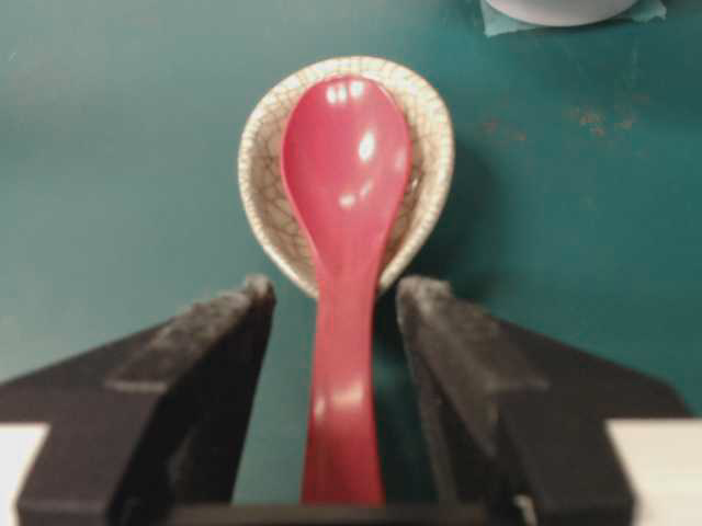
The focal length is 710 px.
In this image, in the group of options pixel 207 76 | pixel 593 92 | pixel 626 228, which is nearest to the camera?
pixel 626 228

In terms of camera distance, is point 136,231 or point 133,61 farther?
point 133,61

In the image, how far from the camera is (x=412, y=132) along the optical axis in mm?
217

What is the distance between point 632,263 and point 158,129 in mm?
169

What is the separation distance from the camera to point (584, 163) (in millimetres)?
228

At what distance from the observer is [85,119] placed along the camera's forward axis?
10.61 inches

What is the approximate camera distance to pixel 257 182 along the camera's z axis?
0.690ft

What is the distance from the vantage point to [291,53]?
0.277m

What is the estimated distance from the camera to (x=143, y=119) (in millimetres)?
265

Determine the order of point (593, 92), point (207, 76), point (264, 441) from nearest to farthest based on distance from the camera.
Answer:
point (264, 441) → point (593, 92) → point (207, 76)

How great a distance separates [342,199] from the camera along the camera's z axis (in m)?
0.204

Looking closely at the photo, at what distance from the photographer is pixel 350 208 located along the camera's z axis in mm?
201

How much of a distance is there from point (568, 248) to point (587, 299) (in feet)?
0.060

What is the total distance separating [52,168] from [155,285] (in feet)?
0.235

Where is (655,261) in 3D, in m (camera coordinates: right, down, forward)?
(0.089, -0.003, 0.204)

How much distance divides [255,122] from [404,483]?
0.114m

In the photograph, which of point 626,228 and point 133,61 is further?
point 133,61

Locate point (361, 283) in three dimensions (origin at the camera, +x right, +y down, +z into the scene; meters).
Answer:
(0.004, 0.003, 0.176)

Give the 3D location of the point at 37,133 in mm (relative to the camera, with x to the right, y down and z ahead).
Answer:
(-116, -53, 269)

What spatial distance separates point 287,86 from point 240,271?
0.197ft

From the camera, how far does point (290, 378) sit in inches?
7.79

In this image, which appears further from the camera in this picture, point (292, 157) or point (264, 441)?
point (292, 157)

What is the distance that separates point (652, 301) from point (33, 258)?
0.628ft
